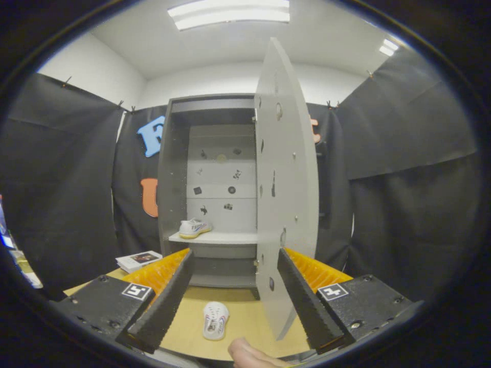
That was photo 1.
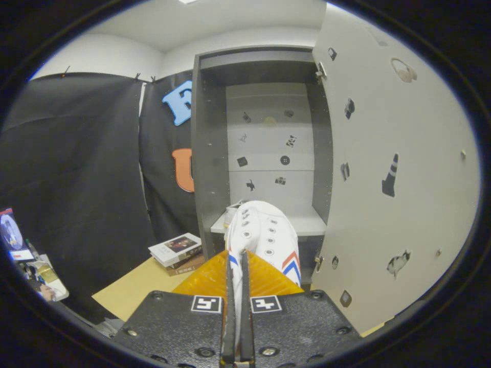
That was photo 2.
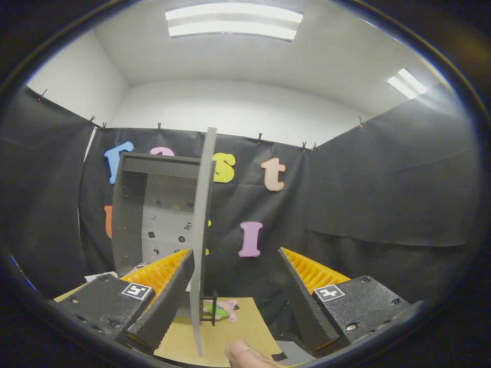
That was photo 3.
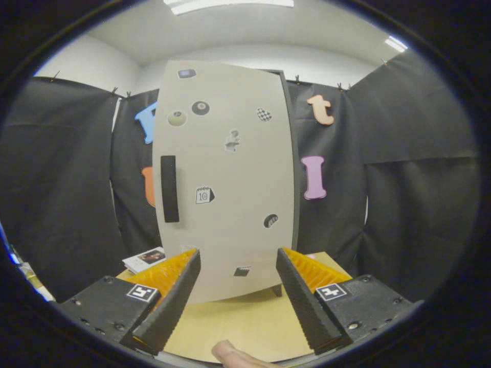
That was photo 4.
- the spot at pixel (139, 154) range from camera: 0.960 m
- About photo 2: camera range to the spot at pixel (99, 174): 0.716 m
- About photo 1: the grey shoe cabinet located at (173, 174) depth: 0.653 m
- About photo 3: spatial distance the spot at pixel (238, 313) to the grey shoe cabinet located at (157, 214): 0.843 m
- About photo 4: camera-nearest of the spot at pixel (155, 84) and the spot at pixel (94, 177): the spot at pixel (94, 177)
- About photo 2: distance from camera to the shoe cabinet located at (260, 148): 0.667 m
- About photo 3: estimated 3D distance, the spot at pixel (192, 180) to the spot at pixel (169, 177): 0.134 m
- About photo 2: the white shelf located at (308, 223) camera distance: 0.479 m
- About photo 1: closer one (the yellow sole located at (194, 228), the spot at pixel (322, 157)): the yellow sole located at (194, 228)
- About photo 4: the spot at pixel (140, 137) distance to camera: 0.960 m
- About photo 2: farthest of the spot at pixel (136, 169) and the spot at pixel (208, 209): the spot at pixel (136, 169)
